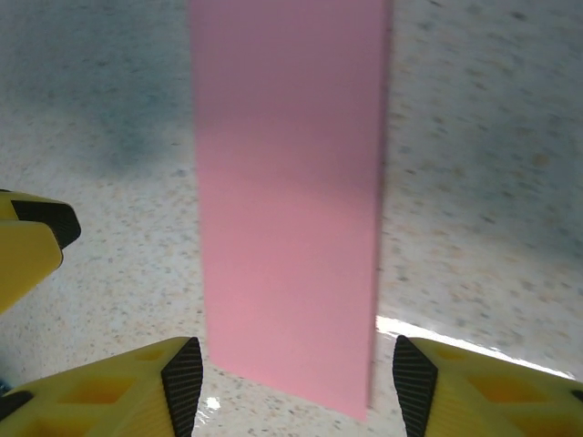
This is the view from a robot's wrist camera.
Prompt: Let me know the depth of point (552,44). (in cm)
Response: 10.7 cm.

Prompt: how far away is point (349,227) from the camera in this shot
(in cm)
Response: 15.1 cm.

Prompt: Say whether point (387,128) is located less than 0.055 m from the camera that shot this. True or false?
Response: False.

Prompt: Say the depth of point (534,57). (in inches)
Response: 4.3 in.

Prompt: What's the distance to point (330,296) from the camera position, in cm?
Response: 16.1 cm.

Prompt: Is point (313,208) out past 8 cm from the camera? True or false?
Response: True.

